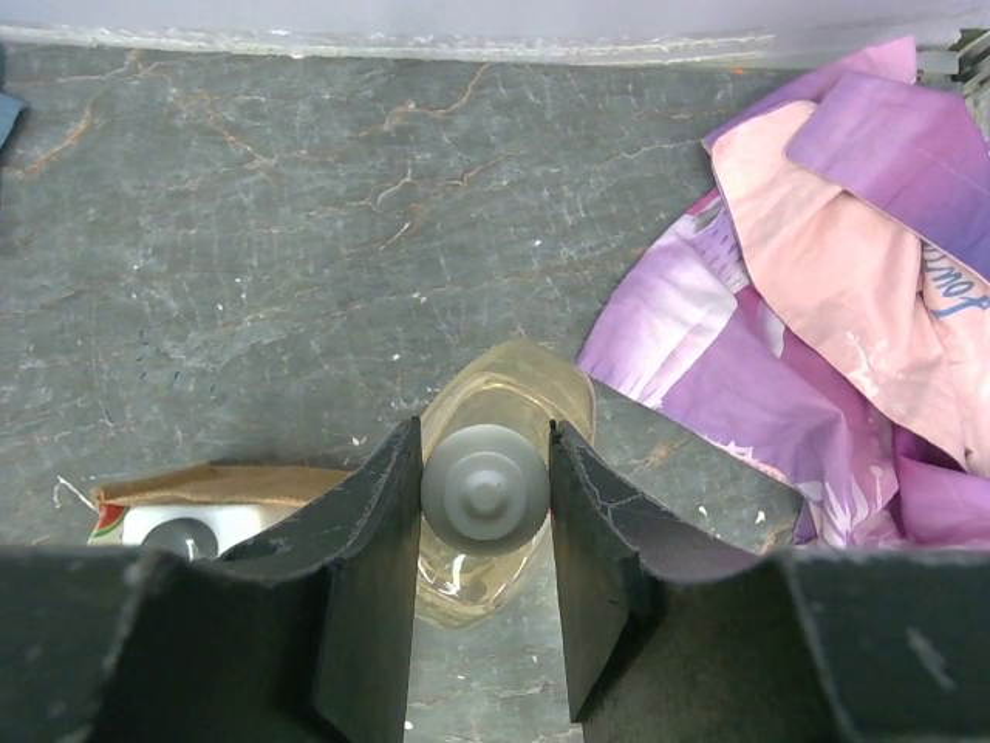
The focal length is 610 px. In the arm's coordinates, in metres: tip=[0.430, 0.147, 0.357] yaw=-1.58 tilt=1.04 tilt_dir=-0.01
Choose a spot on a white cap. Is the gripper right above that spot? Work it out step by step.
White cap: at (486, 479)
Going straight down, the gripper lands at: (487, 441)
Offset right in the picture ~ 0.000 m
Offset up in the picture ~ -0.009 m
Picture right, in the arm's axes = (cos(yaw), sin(yaw)) = (cos(-1.58), sin(-1.58)) = (-0.009, -1.000)
Picture up, in the arm's axes = (-sin(yaw), cos(yaw)) = (1.000, -0.009)
Move = offset right * picture right + offset up * picture up = 0.000 * (-0.009, -1.000) + (-0.009) * (1.000, -0.009) = (-0.009, 0.000) m
Target = tip + move = (0.430, 0.147) + (-0.009, 0.000) = (0.421, 0.147) m
Length of the move = sqrt((-0.009)**2 + 0.000**2) = 0.009 m
Lined up (within 0.02 m)? 0.009 < 0.02, so yes
